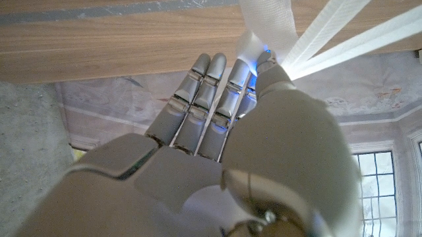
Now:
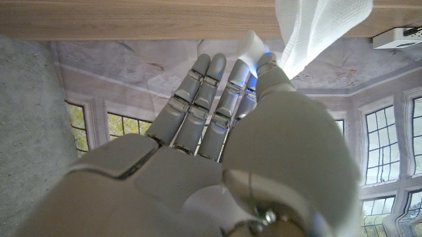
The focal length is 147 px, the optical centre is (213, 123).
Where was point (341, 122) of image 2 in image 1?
[388, 154]
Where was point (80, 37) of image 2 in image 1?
[85, 77]
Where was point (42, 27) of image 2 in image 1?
[44, 72]
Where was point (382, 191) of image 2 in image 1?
out of view
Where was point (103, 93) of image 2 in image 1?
[109, 135]
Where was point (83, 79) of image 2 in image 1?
[88, 120]
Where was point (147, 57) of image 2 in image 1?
[156, 92]
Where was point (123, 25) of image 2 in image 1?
[130, 63]
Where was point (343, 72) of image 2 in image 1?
[384, 93]
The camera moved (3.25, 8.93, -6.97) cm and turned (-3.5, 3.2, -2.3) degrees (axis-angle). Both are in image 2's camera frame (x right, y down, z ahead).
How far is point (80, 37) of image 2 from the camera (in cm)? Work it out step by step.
Match in image 1: (85, 77)
Lens distortion: small, but non-square pixels can throw off triangulation
Estimated depth ~ 46.8 cm
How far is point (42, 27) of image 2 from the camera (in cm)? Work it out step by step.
Match in image 1: (44, 72)
Lens distortion: small, but non-square pixels can throw off triangulation
Estimated depth ~ 41.5 cm
